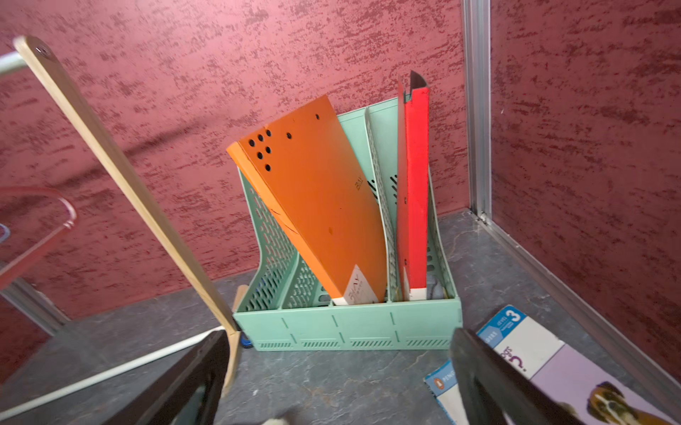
### Along the gripper's pointing direction, would the dog book seen at 296,160 lie beyond a 400 mm advance? (Y/N)
N

### How big is the sideways gap from the hand to the dog book seen at 296,160, and which way?
Left: 54 mm

